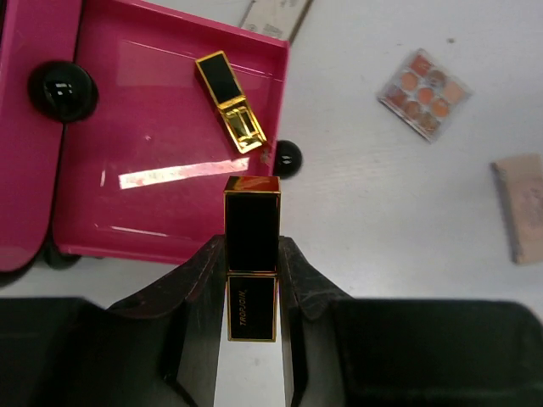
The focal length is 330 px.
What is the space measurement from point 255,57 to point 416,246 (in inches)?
9.16

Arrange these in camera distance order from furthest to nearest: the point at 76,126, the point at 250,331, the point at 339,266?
the point at 339,266
the point at 76,126
the point at 250,331

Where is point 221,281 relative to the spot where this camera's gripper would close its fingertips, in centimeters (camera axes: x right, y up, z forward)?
(-1.1, -1.1, -2.8)

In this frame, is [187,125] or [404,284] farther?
[404,284]

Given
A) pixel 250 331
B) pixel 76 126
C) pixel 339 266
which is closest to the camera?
pixel 250 331

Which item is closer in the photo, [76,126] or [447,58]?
[76,126]

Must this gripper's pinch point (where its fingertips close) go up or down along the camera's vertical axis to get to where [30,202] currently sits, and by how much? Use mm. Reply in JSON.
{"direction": "up", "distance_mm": 19}

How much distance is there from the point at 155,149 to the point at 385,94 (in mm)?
228

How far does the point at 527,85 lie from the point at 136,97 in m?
0.384

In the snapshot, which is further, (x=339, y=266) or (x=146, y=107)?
(x=339, y=266)

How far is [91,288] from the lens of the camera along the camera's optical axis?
12.10 inches

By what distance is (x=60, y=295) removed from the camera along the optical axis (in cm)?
30.5

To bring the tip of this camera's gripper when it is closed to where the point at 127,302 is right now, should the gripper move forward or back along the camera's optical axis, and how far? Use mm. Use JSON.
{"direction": "back", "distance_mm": 73}

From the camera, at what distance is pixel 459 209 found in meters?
0.334

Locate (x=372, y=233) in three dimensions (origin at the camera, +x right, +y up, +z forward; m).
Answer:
(0.105, -0.026, 0.327)

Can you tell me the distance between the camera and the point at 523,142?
34.1cm

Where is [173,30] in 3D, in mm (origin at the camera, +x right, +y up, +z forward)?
(-66, 126, 236)

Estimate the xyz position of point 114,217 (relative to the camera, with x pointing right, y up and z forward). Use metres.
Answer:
(-0.108, -0.008, 0.237)

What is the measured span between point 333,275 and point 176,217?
0.164 metres

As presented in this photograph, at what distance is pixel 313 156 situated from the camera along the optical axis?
0.326 m

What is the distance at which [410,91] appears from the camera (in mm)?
330

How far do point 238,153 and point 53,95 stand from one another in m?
0.126

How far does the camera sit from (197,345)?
8.3cm

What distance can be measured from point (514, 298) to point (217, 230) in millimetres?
310

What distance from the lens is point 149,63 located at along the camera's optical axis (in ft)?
0.803

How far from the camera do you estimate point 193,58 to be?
24.9 cm

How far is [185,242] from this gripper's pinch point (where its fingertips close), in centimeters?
10.8
